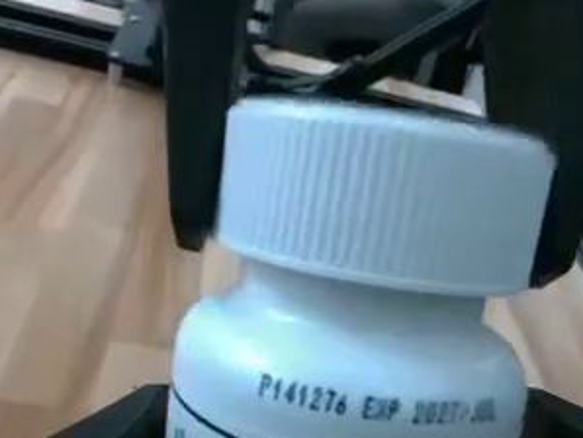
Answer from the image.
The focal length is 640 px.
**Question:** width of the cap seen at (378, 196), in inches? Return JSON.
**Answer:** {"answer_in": 0.8}

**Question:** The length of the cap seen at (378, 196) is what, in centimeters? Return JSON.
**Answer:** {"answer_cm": 4.3}

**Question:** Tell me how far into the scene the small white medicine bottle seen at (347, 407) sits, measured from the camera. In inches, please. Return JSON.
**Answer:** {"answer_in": 3.0}

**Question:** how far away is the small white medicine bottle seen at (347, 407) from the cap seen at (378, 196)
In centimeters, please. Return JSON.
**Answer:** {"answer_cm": 2.5}

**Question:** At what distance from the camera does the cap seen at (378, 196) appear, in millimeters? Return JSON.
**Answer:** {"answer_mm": 75}

